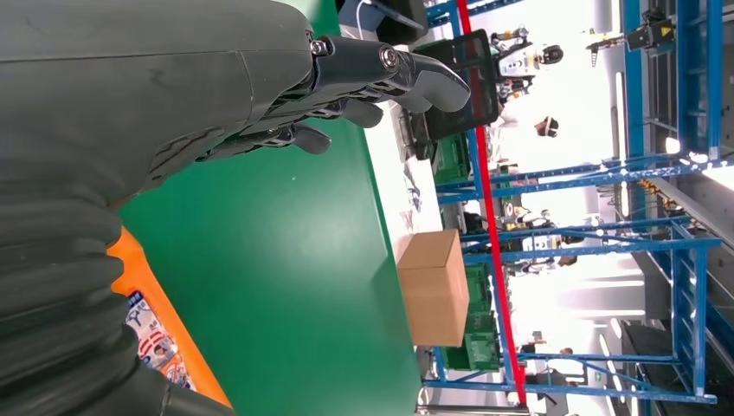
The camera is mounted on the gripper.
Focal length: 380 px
how far away is the point at x=135, y=303 from the camera in this shot
Tell me briefly.
9.0 inches from the camera.

depth of the point at x=464, y=67
Tell me briefly.
Roughly 75.3 inches from the viewpoint.

